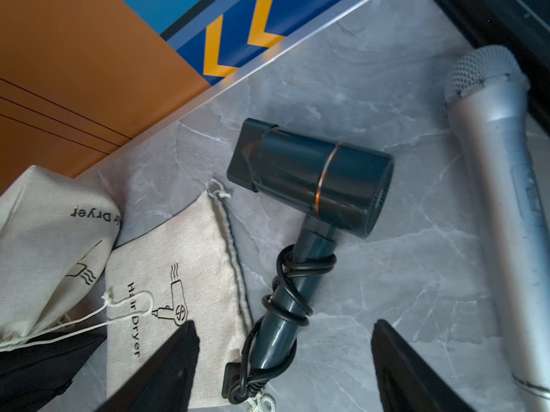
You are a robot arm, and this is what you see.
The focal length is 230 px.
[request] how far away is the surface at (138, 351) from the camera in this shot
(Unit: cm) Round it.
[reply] roughly 32 cm
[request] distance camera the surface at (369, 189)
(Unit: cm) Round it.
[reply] roughly 16 cm
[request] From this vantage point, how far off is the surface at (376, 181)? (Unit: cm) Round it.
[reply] roughly 16 cm
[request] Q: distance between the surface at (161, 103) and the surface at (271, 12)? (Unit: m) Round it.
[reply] roughly 0.22 m
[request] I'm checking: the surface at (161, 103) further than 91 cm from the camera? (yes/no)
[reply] no
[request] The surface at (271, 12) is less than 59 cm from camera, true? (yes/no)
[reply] yes
